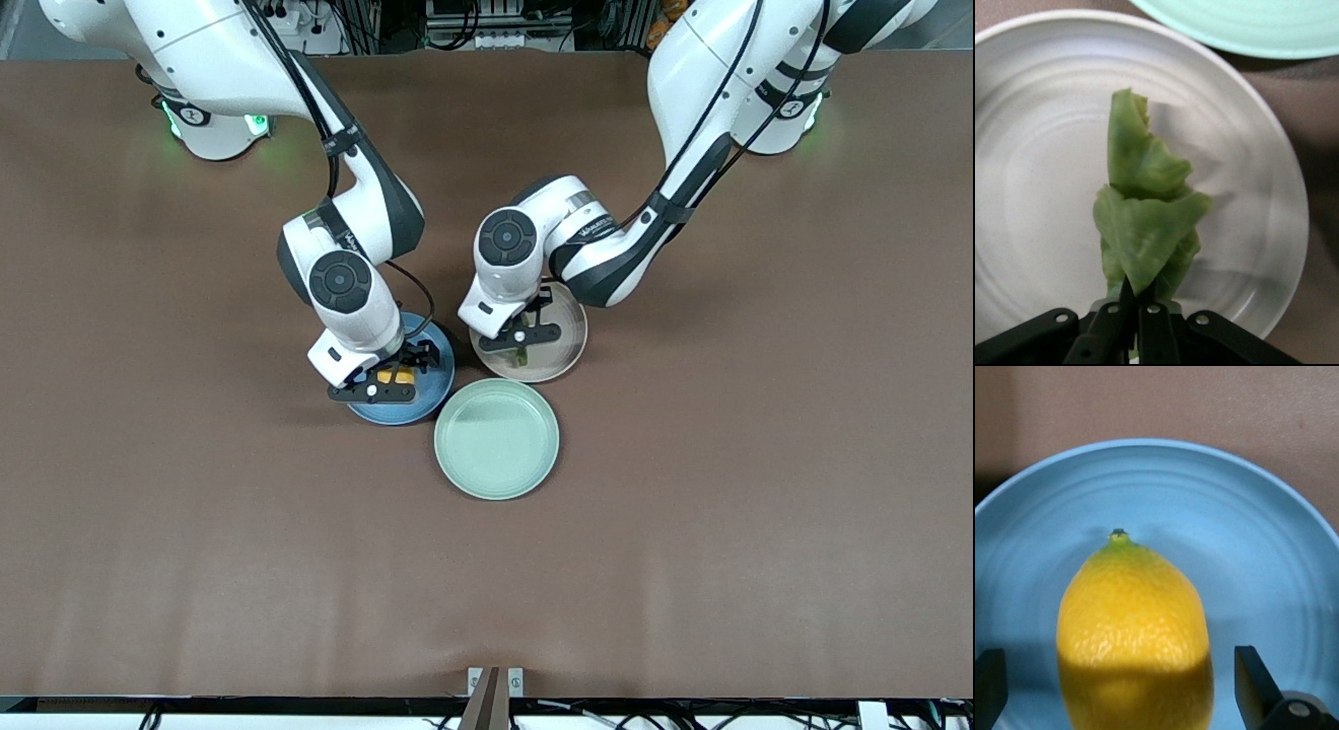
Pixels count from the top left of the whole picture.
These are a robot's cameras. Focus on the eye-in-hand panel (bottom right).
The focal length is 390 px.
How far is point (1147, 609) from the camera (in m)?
0.132
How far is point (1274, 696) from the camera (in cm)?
11.4
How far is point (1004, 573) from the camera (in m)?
0.178
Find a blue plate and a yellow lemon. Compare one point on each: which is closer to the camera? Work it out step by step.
Blue plate: at (1274, 569), depth ~ 17.5 cm
Yellow lemon: at (1133, 645), depth ~ 12.8 cm
Compare the depths: 12.8 < 17.5
Closer: yellow lemon
